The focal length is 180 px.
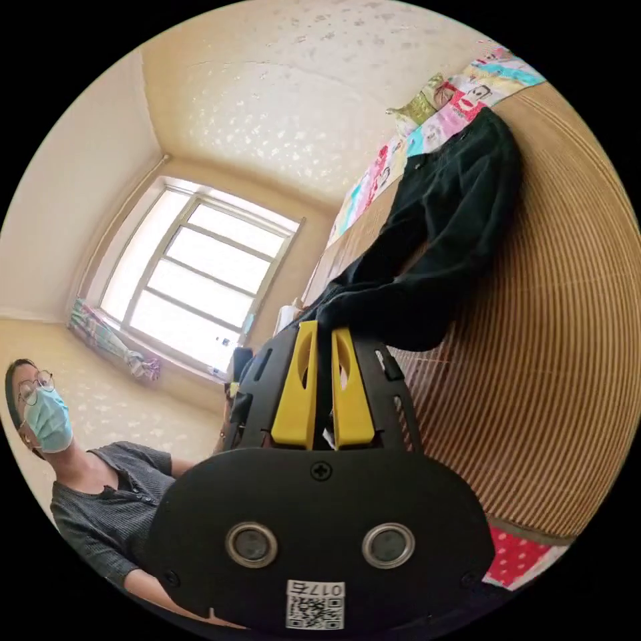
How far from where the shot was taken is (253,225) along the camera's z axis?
1.98 m

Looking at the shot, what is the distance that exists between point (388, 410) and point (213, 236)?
95.82 inches

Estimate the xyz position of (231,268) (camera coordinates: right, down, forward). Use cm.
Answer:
(-98.6, -64.2, 188.4)

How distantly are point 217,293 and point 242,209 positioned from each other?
1067 mm

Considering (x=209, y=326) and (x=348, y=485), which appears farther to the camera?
(x=209, y=326)

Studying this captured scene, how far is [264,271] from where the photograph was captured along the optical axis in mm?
1990

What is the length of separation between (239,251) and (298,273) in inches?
29.96

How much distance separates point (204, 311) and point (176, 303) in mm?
351

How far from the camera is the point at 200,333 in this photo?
172.8 centimetres

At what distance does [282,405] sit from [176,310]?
222.2 cm

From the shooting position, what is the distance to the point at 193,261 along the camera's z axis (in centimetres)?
174.9

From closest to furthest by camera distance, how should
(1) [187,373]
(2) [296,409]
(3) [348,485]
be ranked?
(3) [348,485] → (2) [296,409] → (1) [187,373]

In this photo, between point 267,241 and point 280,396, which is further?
point 267,241

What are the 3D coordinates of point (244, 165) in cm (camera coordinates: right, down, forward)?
(-84.7, -179.8, 151.4)

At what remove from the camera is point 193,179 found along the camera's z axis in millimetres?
1517

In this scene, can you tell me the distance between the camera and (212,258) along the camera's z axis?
5.975 ft

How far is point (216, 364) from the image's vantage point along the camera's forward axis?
5.642 ft

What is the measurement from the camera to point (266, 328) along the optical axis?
1.79 meters

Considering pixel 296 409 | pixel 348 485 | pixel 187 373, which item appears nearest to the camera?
pixel 348 485

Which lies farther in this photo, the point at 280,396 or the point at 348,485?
the point at 280,396

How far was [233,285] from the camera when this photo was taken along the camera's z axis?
6.110 ft

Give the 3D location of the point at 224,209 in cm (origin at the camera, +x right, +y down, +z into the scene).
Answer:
(-117.3, -144.1, 185.6)

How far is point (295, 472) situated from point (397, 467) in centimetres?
3.0
